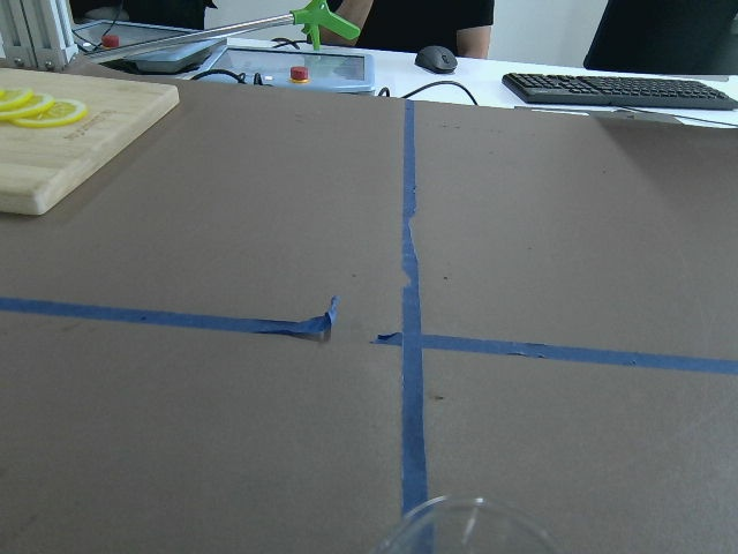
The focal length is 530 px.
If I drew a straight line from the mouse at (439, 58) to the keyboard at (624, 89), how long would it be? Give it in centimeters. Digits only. 36.6
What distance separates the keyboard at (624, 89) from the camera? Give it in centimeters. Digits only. 103.1
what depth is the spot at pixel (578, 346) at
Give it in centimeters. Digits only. 28.0
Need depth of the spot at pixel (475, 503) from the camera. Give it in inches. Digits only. 7.9
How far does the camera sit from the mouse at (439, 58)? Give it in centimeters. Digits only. 109.7
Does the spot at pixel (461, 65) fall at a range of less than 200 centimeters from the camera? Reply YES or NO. YES
